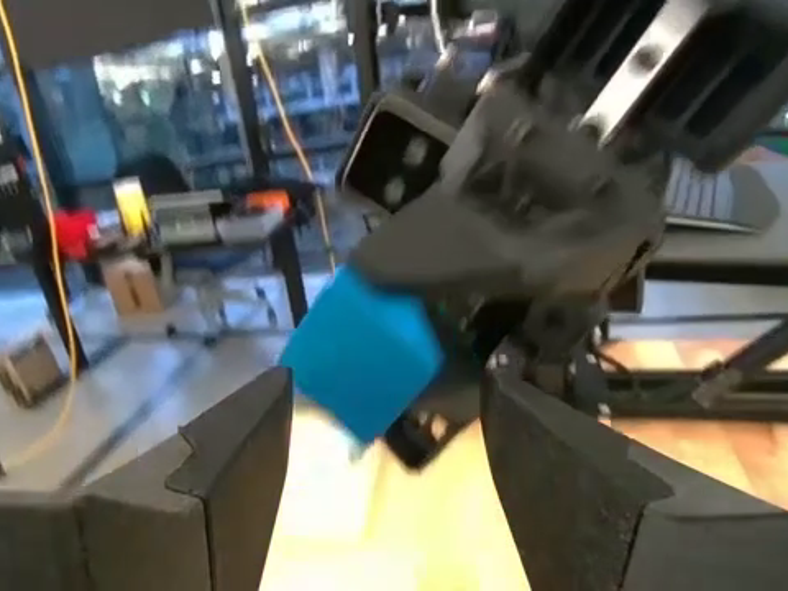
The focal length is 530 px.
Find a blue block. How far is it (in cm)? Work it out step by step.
Position in the image: (361, 355)
Edge pixels: (311, 307), (418, 394)
Span in pixels = √((418 - 311)² + (394 - 307)²) = 138 px
Physical span ≈ 3.0 cm
Depth = focal length · physical span / span in pixels = 530 · 3.0 / 138 = 11.5 cm
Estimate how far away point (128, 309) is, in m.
3.68
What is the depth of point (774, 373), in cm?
58.3
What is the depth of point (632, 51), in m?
0.16
